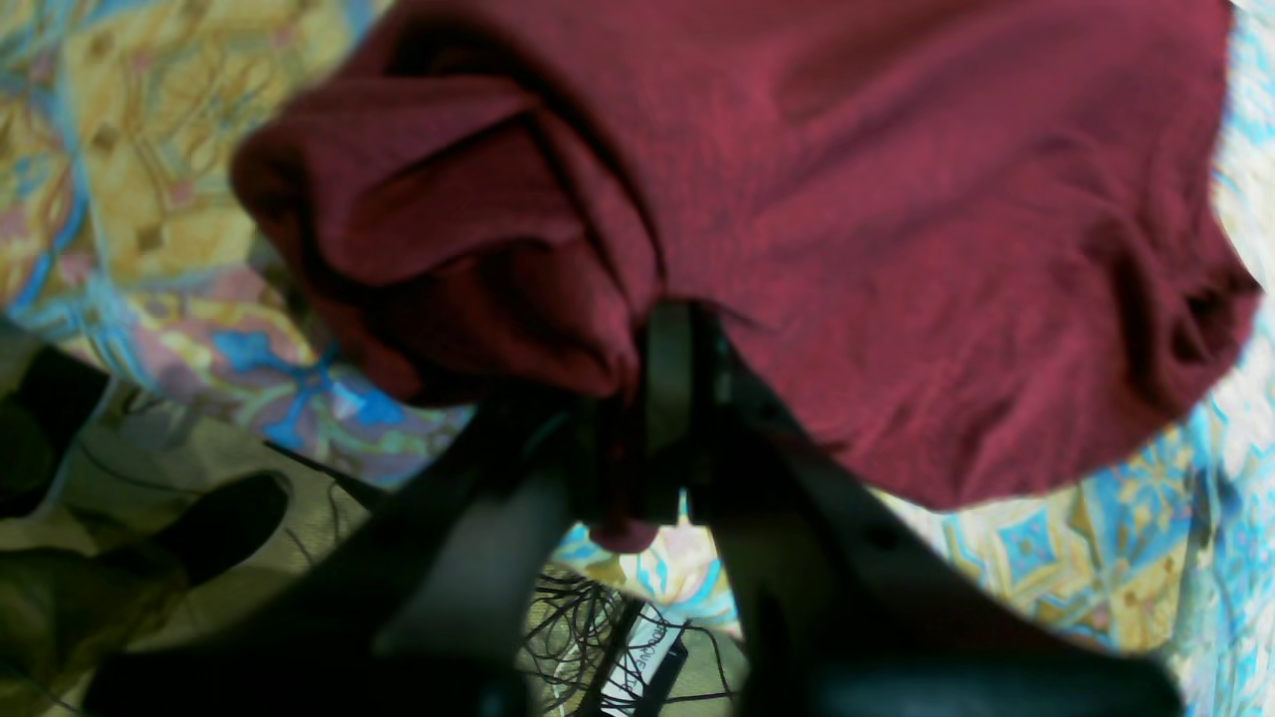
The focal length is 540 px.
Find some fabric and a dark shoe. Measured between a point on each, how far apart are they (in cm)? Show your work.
Fabric: pixel (147, 282), depth: about 17.0 cm
Dark shoe: pixel (223, 529), depth: about 78.8 cm
Gap in the image plane: about 53.6 cm
Depth gap = 78.8 - 17.0 = 61.8 cm
Distance = sqrt(gap in the image plane^2 + depth gap^2) = sqrt(53.6^2 + 61.8^2) = 81.8 cm
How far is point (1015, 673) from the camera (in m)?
0.041
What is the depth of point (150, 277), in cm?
17.0
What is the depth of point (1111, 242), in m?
0.225
